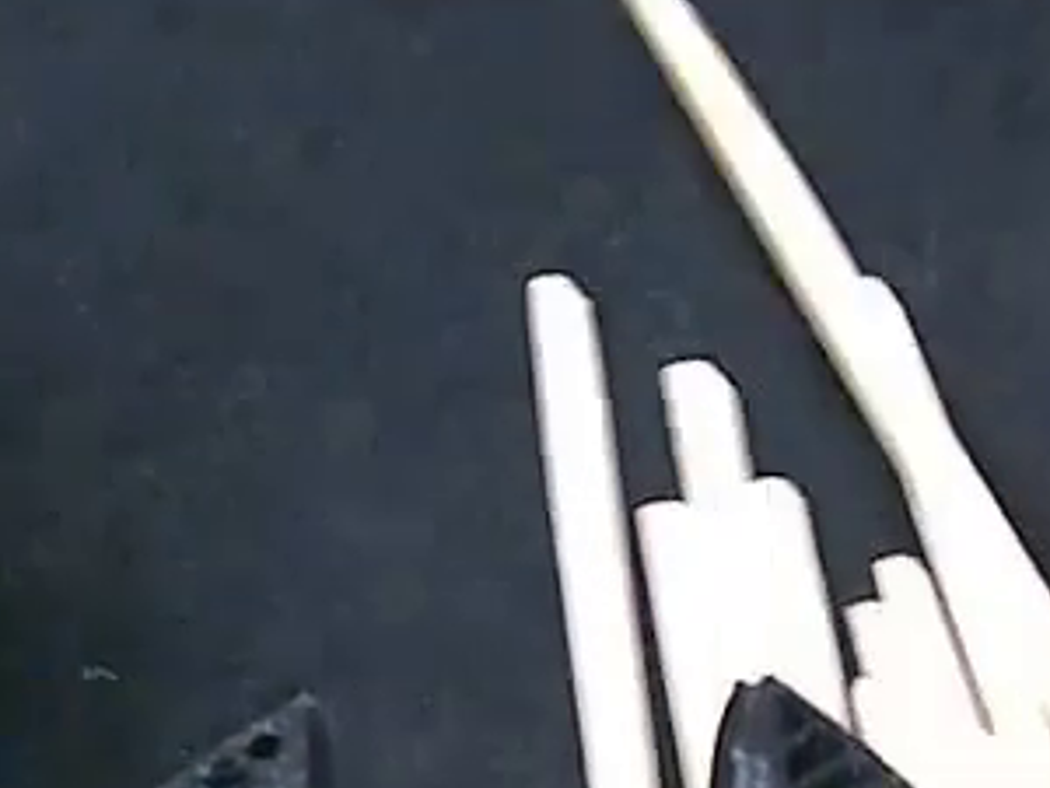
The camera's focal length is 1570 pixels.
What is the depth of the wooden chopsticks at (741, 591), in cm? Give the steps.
Real span ≈ 2.0 cm
Edges: (648, 609), (820, 576)
Span in the image = √((820 − 648)² + (609 − 576)²) = 175 px
Distance = focal length × real span / span in the image = 1570 × 2.0 / 175 = 17.9 cm
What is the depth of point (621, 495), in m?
0.190
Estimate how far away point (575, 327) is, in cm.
19.3
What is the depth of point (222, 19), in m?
0.213
